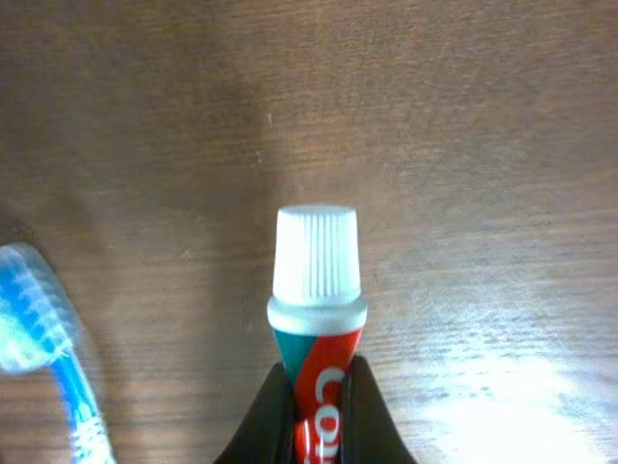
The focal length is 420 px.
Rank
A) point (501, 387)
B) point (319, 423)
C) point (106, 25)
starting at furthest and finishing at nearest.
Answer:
point (501, 387), point (106, 25), point (319, 423)

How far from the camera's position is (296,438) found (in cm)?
8.0

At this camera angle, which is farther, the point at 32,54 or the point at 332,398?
the point at 32,54

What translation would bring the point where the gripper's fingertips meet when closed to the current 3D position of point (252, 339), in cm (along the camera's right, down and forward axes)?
(-1.6, 0.1, 4.2)

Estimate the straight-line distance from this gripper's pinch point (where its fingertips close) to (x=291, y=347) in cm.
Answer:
2.1

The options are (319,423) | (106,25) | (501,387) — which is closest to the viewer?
(319,423)

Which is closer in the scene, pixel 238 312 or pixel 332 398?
pixel 332 398

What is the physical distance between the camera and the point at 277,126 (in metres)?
0.12

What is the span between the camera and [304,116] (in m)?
0.12

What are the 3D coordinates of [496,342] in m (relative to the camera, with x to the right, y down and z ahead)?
(0.060, 0.035, 0.135)

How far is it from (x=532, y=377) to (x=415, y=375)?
3.8 cm

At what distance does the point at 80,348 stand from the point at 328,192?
0.10 metres

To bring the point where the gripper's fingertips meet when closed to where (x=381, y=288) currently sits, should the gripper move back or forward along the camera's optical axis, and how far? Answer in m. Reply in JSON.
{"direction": "forward", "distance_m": 0.037}

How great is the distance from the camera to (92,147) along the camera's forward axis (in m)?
0.12

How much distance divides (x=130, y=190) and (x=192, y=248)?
0.084ft

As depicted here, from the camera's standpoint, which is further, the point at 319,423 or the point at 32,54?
the point at 32,54

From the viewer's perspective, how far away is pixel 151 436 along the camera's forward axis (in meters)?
0.15

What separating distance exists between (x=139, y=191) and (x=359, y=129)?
2.70 inches

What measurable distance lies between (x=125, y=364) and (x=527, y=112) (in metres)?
0.15

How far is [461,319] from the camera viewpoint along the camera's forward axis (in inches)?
5.27

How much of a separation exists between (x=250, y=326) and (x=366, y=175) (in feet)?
0.20

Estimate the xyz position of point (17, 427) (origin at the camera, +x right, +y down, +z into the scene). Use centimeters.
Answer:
(-10.5, 7.0, 14.6)

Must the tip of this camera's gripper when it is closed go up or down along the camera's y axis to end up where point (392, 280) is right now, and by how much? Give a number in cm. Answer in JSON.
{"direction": "up", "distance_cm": 1.9}

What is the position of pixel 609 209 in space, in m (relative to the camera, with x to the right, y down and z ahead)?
(0.089, -0.007, 0.125)

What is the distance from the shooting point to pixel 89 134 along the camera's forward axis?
0.12 m

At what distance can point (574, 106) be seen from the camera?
118mm

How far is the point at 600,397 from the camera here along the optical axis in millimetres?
139
